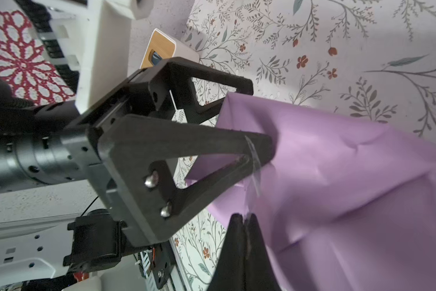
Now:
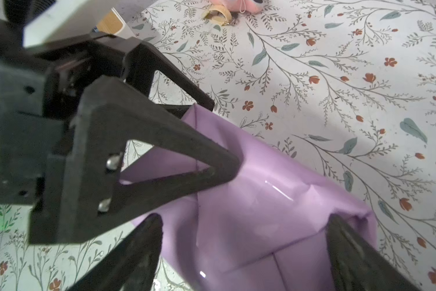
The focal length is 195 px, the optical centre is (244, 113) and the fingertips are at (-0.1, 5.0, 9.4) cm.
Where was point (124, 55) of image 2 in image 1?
[148, 84]
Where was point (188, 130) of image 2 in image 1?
[202, 131]
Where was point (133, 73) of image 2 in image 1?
[176, 89]
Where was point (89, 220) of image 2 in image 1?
[160, 224]
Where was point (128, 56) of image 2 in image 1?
[154, 82]
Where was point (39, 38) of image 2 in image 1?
[85, 105]
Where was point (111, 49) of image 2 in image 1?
[137, 84]
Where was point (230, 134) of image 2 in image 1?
[263, 111]
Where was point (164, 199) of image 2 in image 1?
[215, 193]
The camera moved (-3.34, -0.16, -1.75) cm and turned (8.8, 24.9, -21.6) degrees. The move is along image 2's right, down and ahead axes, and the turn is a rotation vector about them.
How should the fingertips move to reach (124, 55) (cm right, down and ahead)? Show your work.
Same point in image 1: (148, 84)
Lens distortion: small
Corrected for the turn = (148, 84) rotated by (-8.8, -24.9, 21.6) degrees = (33, 44)
Disparity in x = 33 - 124 = -91 px
Pixels from centre = 33 - 244 = -211 px
Depth = (focal length · move right - pixels from centre · move ahead) / disparity = (195 · (-3.34) - (-211) · (-1.75)) / (-91) = (-651.3 - 369.25) / (-91) = -1020.55 / (-91) = 11.2 cm
Right of the camera ≈ -6.9 cm
Down from the camera ≈ -3.1 cm
From the fingertips = (right, down, depth) - fingertips = (-6.9, -3.1, 11.2) - (-0.1, 5.0, 9.4) = (-6.8, -8.1, 1.8) cm
Between the fingers? no
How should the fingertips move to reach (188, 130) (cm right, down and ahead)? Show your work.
Same point in image 1: (202, 131)
Lens distortion: small
Corrected for the turn = (202, 131) rotated by (-8.8, -24.9, 21.6) degrees = (85, 129)
Disparity in x = 85 - 188 = -103 px
Pixels from centre = 85 - 244 = -159 px
Depth = (focal length · move right - pixels from centre · move ahead) / disparity = (195 · (-3.34) - (-159) · (-1.75)) / (-103) = (-651.3 - 278.25) / (-103) = -929.55 / (-103) = 9.0 cm
Right of the camera = (x - centre x) · depth / focal length = (188 - 244) · 9.0 / 195 = -2.6 cm
Down from the camera = (y - centre y) · depth / focal length = (130 - 113) · 9.0 / 195 = 0.8 cm
From the fingertips = (right, down, depth) - fingertips = (-2.6, 0.8, 9.0) - (-0.1, 5.0, 9.4) = (-2.5, -4.2, -0.4) cm
Between the fingers? no
